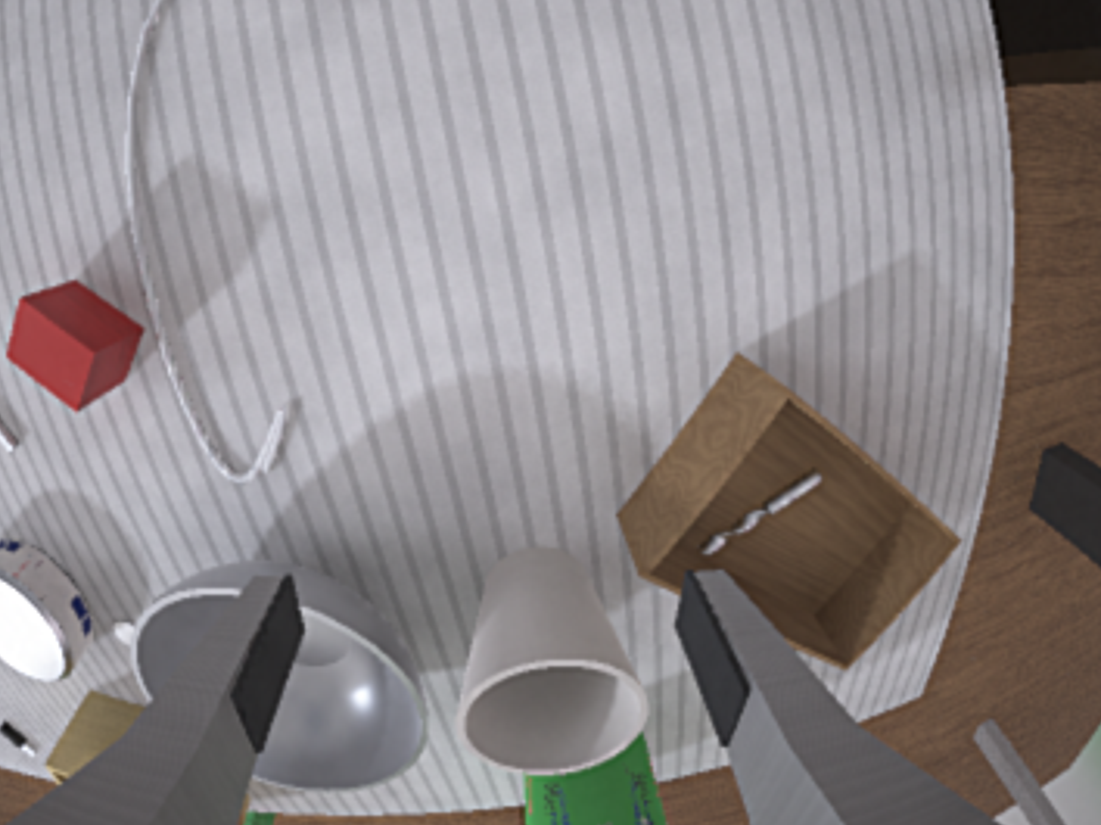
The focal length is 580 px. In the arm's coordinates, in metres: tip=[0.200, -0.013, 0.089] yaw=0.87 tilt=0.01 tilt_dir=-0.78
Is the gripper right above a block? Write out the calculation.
Block: pixel (73, 344)
Going straight down, the gripper lands at: (487, 395)
Offset right in the image ≈ -0.151 m
Offset up in the image ≈ 0.036 m
Image right, in the arm's axes = (cos(yaw), sin(yaw)) = (cos(0.87), sin(0.87)) = (0.645, 0.764)
Image up, in the arm's axes = (-sin(yaw), cos(yaw)) = (-0.764, 0.645)
Move = offset right × image right + offset up × image up = -0.151 × (0.645, 0.764) + 0.036 × (-0.764, 0.645) = (-0.125, -0.092) m
New position = tip + move = (0.200, -0.013) + (-0.125, -0.092) = (0.075, -0.105) m
Distance to move = √((-0.125)² + (-0.092)²) = 0.155 m
Lined up (within 0.02 m)? 0.155 ≥ 0.02, so no
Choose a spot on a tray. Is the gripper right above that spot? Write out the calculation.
Tray: pixel (797, 549)
Going straight down, the gripper lands at: (487, 395)
Offset right in the image ≈ 0.150 m
Offset up in the image ≈ -0.078 m
Image right, in the arm's axes = (cos(yaw), sin(yaw)) = (cos(0.87), sin(0.87)) = (0.645, 0.764)
Image up, in the arm's axes = (-sin(yaw), cos(yaw)) = (-0.764, 0.645)
Move = offset right × image right + offset up × image up = 0.150 × (0.645, 0.764) + (-0.078) × (-0.764, 0.645) = (0.156, 0.064) m
New position = tip + move = (0.200, -0.013) + (0.156, 0.064) = (0.356, 0.051) m
Distance to move = √(0.156² + 0.064²) = 0.169 m
Lined up (within 0.02 m)? 0.169 ≥ 0.02, so no
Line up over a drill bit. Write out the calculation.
Drill bit: pixel (769, 509)
Going straight down, the gripper lands at: (487, 395)
Offset right in the image ≈ 0.123 m
Offset up in the image ≈ -0.049 m
Image right, in the arm's axes = (cos(yaw), sin(yaw)) = (cos(0.87), sin(0.87)) = (0.645, 0.764)
Image up, in the arm's axes = (-sin(yaw), cos(yaw)) = (-0.764, 0.645)
Move = offset right × image right + offset up × image up = 0.123 × (0.645, 0.764) + (-0.049) × (-0.764, 0.645) = (0.117, 0.062) m
New position = tip + move = (0.200, -0.013) + (0.117, 0.062) = (0.317, 0.049) m
Distance to move = √(0.117² + 0.062²) = 0.132 m
Lined up already (within 0.02 m)? 0.132 ≥ 0.02, so no
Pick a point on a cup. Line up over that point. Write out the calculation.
Cup: pixel (545, 702)
Going straight down, the gripper lands at: (487, 395)
Offset right in the image ≈ 0.023 m
Offset up in the image ≈ -0.120 m
Image right, in the arm's axes = (cos(yaw), sin(yaw)) = (cos(0.87), sin(0.87)) = (0.645, 0.764)
Image up, in the arm's axes = (-sin(yaw), cos(yaw)) = (-0.764, 0.645)
Move = offset right × image right + offset up × image up = 0.023 × (0.645, 0.764) + (-0.120) × (-0.764, 0.645) = (0.107, -0.060) m
New position = tip + move = (0.200, -0.013) + (0.107, -0.060) = (0.307, -0.073) m
Distance to move = √(0.107² + (-0.060)²) = 0.123 m
Lined up already (within 0.02 m)? 0.123 ≥ 0.02, so no
